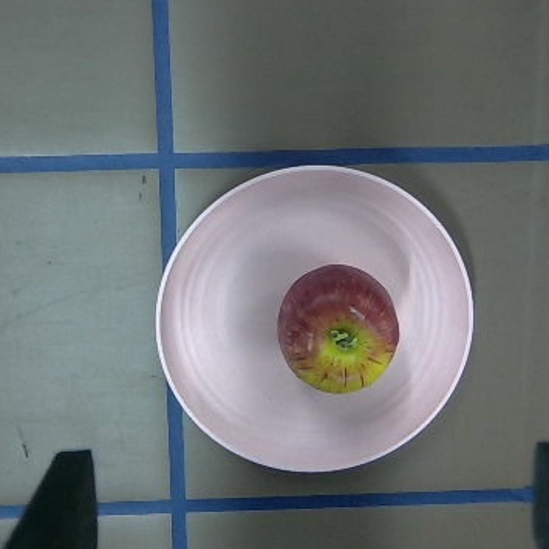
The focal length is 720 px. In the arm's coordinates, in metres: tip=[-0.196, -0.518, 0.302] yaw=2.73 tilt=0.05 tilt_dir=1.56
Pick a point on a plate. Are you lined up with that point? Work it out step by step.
Plate: pixel (291, 220)
Where the gripper would land: (262, 222)
Gap right in the image ≈ 0.019 m
Gap up in the image ≈ 0.002 m
Image right, in the arm's axes = (cos(yaw), sin(yaw)) = (cos(2.73), sin(2.73)) = (-0.916, 0.400)
Image up, in the arm's axes = (-sin(yaw), cos(yaw)) = (-0.400, -0.916)
Move = gap right · image right + gap up · image up = 0.019 · (-0.916, 0.400) + 0.002 · (-0.400, -0.916) = (-0.018, 0.006) m
Target = tip + move = (-0.196, -0.518) + (-0.018, 0.006) = (-0.214, -0.512) m
Distance to move = √((-0.018)² + 0.006²) = 0.019 m
Lined up (within 0.02 m)? 0.019 < 0.02, so yes
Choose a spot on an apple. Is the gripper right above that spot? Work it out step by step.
Apple: pixel (336, 320)
Where the gripper would land: (262, 222)
Gap right in the image ≈ 0.040 m
Gap up in the image ≈ -0.046 m
Image right, in the arm's axes = (cos(yaw), sin(yaw)) = (cos(2.73), sin(2.73)) = (-0.916, 0.400)
Image up, in the arm's axes = (-sin(yaw), cos(yaw)) = (-0.400, -0.916)
Move = gap right · image right + gap up · image up = 0.040 · (-0.916, 0.400) + (-0.046) · (-0.400, -0.916) = (-0.018, 0.058) m
Target = tip + move = (-0.196, -0.518) + (-0.018, 0.058) = (-0.214, -0.460) m
Distance to move = √((-0.018)² + 0.058²) = 0.061 m
Lined up (within 0.02 m)? 0.061 ≥ 0.02, so no
